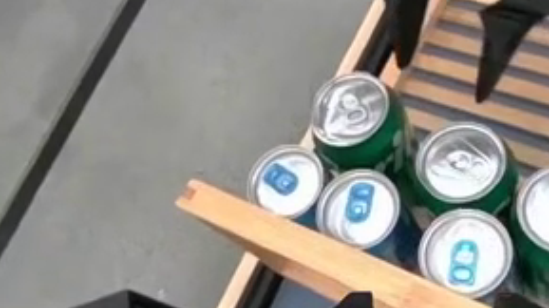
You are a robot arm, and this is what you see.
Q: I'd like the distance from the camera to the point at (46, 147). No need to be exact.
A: 192 cm
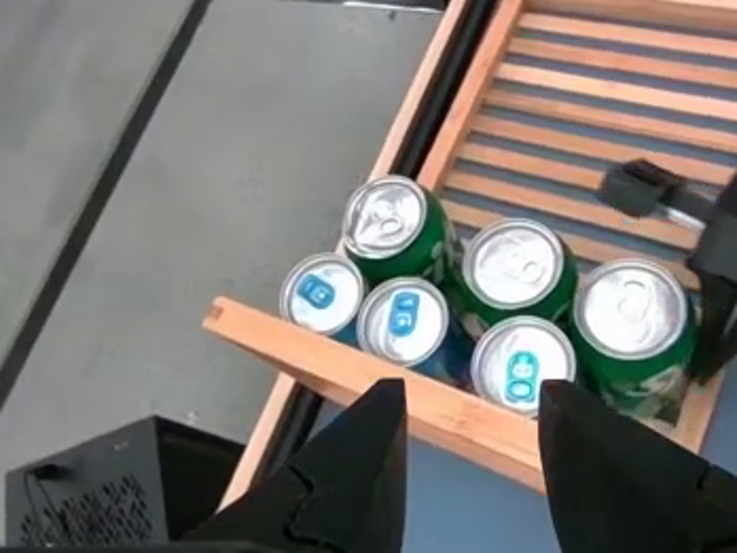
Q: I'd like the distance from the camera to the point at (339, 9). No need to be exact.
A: 187 cm
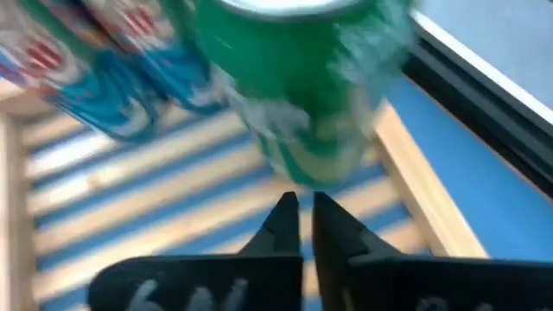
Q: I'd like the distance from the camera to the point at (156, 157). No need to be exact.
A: 19 cm
